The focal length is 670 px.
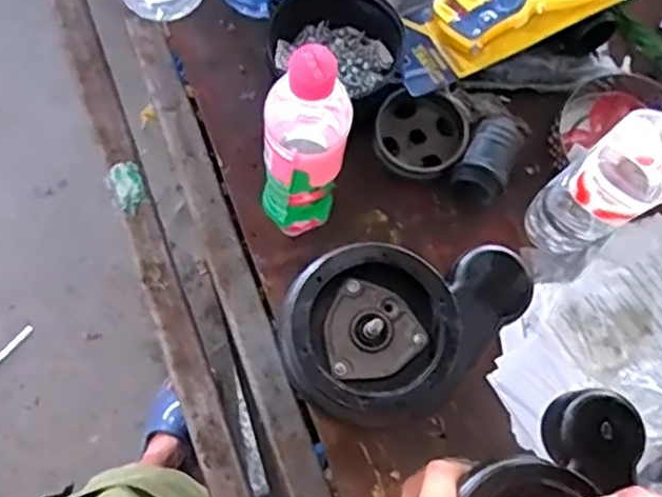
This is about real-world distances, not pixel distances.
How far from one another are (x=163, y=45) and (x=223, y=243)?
0.229 m

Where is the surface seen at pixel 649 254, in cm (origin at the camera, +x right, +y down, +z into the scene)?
(30.8, 0.6, 66.7)

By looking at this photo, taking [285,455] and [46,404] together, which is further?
[46,404]

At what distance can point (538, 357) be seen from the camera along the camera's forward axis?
62.0cm

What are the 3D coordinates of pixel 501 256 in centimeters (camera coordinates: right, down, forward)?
(11.5, 0.6, 46.3)

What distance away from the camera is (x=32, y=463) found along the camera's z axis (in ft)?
4.291

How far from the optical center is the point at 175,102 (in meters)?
0.675

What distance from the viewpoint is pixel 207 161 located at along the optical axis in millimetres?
663

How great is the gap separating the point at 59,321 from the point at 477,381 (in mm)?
1049

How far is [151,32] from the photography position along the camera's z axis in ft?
2.316

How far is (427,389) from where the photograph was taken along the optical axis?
0.430 meters

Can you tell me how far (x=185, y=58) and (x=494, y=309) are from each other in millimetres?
440

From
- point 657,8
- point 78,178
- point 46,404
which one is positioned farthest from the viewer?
point 78,178

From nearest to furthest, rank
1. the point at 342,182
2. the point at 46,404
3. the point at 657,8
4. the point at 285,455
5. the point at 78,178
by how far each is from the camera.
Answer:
the point at 285,455 < the point at 342,182 < the point at 657,8 < the point at 46,404 < the point at 78,178

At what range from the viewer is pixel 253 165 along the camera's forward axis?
2.179ft

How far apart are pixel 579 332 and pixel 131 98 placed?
3.812 feet

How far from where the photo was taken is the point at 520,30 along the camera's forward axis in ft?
2.220

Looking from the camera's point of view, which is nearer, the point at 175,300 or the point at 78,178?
the point at 175,300

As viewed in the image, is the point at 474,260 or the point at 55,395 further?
the point at 55,395

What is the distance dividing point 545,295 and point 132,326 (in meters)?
0.995

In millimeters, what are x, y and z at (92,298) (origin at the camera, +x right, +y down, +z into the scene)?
(-507, 106, 1409)

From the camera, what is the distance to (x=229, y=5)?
723 millimetres

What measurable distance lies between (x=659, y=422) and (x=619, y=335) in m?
0.086
